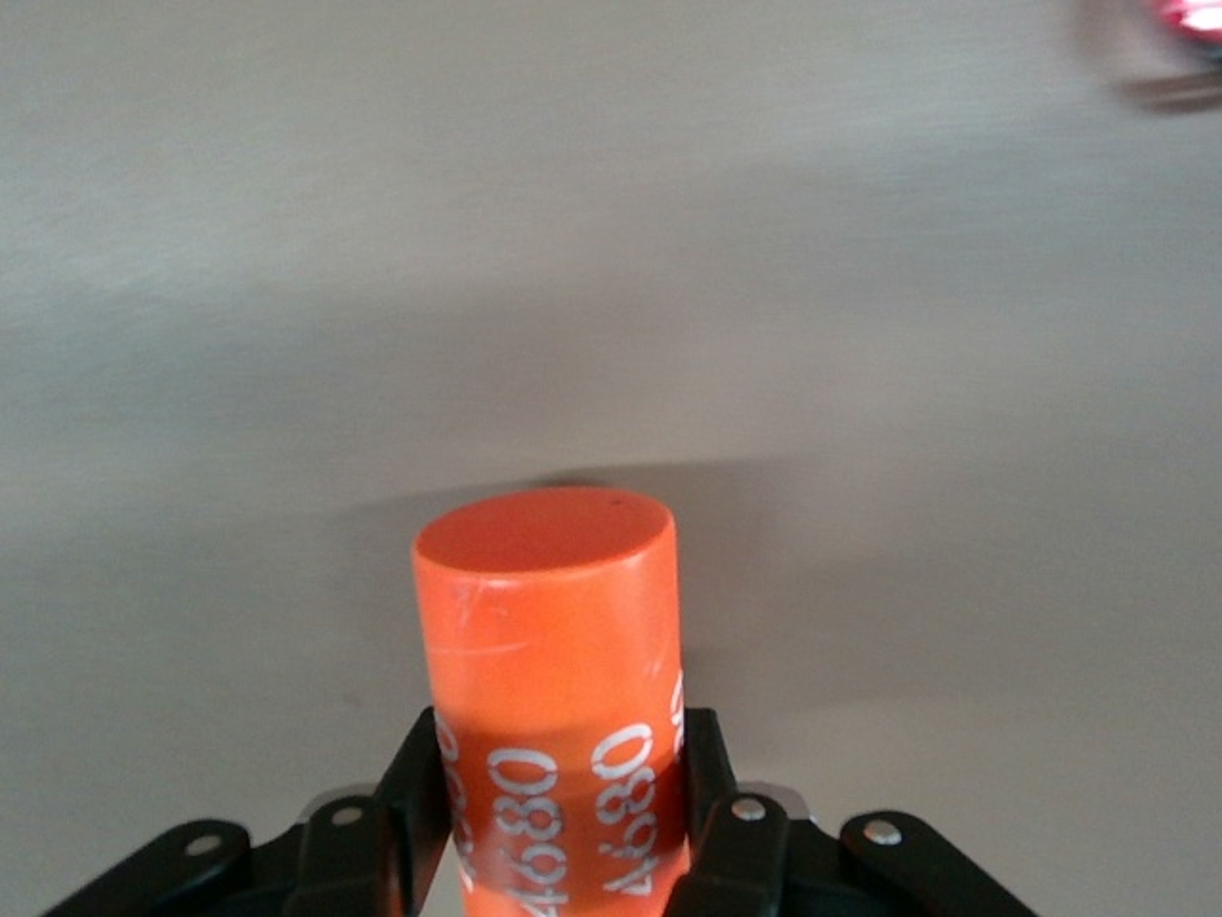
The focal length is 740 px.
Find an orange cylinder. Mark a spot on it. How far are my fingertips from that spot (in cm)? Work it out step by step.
Where the fingertips would meet: at (570, 746), depth ≈ 16.4 cm
Orange cylinder: at (545, 587), depth ≈ 11.1 cm
Forward = object depth − fingertip depth = 11.1 − 16.4 = -5.3 cm
Right of the fingertips ≈ 0.0 cm
Down from the fingertips ≈ -4.4 cm
Total distance = √(forward² + right² + down²) = √((-5.3)² + 0.0² + (-4.4)²) = 6.9 cm
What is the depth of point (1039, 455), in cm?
16.3
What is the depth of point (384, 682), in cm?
17.9
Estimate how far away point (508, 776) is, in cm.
11.9
